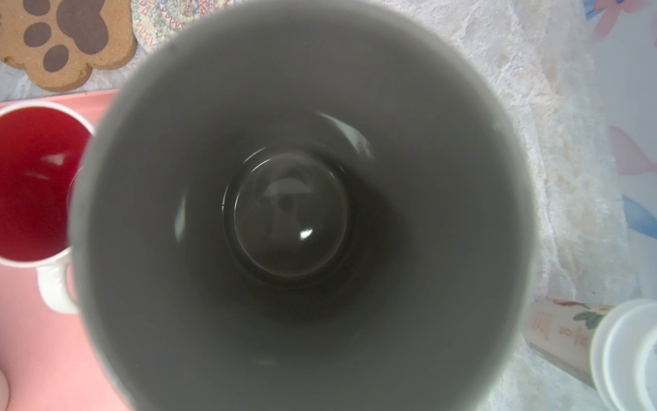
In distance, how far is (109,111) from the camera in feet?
0.123

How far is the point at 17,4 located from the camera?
0.677ft

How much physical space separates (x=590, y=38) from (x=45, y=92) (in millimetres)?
509

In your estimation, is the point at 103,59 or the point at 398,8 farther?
the point at 398,8

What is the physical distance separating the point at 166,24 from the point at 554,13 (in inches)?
14.38

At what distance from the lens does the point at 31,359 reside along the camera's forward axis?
17.9 centimetres

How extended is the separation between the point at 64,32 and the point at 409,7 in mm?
318

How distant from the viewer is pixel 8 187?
0.142 meters

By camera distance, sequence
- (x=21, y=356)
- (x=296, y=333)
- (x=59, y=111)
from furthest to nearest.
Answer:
(x=21, y=356) → (x=59, y=111) → (x=296, y=333)

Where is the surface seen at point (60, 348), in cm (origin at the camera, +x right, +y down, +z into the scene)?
(-21.6, 10.8, 18.4)

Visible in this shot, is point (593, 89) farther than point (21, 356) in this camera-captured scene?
Yes

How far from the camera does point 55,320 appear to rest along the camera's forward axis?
18.5 cm

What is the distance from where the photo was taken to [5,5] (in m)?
0.204

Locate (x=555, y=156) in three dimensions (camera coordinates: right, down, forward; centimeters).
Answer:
(20.4, -4.1, 27.5)

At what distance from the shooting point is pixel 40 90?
205 mm

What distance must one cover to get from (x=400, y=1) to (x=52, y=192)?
336 millimetres

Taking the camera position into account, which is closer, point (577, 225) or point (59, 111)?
point (59, 111)

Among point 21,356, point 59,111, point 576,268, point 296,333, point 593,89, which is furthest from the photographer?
point 593,89

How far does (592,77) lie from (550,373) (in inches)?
10.05

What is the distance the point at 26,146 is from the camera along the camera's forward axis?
0.145 m

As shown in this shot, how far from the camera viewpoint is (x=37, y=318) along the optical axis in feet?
0.599

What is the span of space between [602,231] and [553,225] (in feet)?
0.148

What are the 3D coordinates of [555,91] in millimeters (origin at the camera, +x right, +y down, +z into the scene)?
(209, -99, 282)
